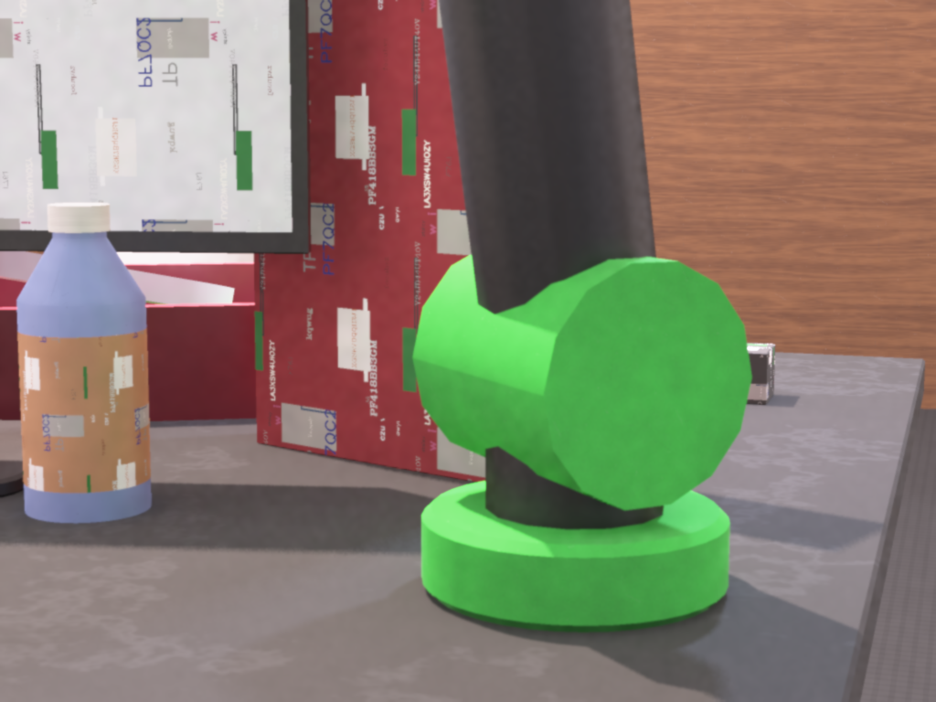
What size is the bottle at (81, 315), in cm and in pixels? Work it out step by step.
Actual size ≈ 15.6 cm
Opposite edges: (78, 203), (88, 522)
Size in pixels = √((88 − 78)² + (522 − 203)²) = 319 px
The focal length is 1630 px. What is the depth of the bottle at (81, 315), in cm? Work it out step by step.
Depth = focal length × actual size / size in pixels = 1630 × 15.6 / 319 = 79.7 cm
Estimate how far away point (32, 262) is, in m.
1.089
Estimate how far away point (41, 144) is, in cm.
89.0
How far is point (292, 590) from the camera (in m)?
0.687
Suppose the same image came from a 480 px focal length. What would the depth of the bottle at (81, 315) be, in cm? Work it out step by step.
Depth = focal length × actual size / size in pixels = 480 × 15.6 / 319 = 23.5 cm
